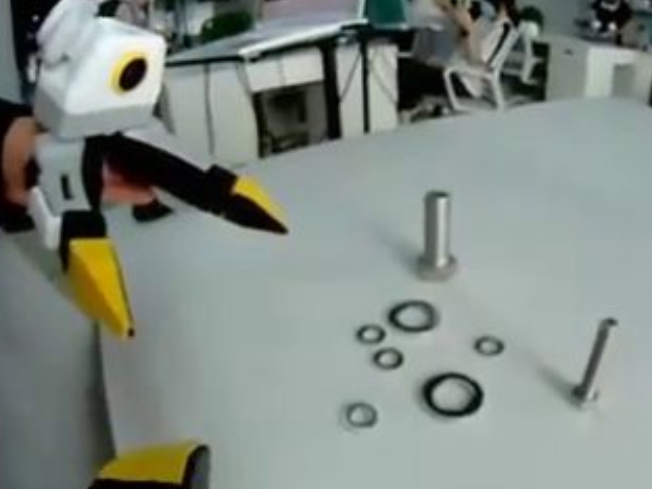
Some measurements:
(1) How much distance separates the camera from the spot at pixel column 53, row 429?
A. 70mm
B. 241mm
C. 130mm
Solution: B
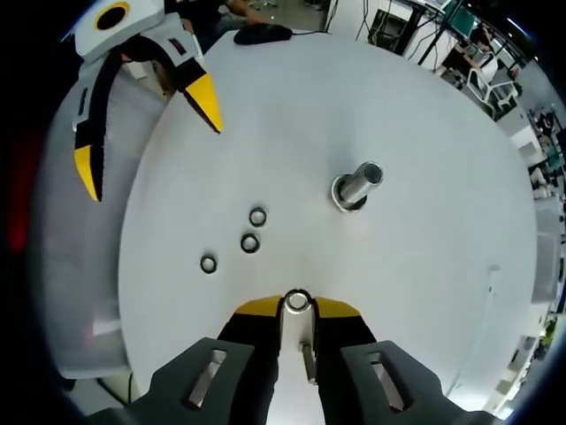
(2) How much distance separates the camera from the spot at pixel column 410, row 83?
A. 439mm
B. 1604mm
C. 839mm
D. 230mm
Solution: D
